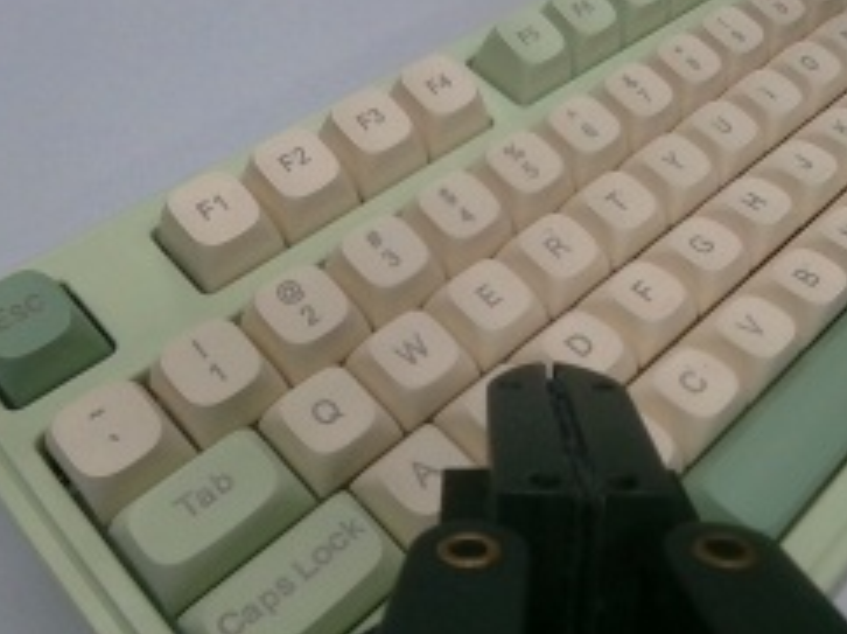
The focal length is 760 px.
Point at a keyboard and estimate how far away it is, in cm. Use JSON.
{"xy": [750, 187], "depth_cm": 16.5}
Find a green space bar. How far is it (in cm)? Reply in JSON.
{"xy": [761, 474], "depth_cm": 12.9}
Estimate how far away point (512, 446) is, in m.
0.080
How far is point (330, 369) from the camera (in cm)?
13.2
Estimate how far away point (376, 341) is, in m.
0.135
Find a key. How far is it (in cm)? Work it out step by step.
Pixel: (117, 446)
Endpoints: (79, 400), (148, 488)
Apparent size = sqrt((148 - 79)^2 + (488 - 400)^2) = 112 px
True size: about 1.8 cm
Distance = focal length * true size / apparent size = 760 * 1.8 / 112 = 12.2 cm
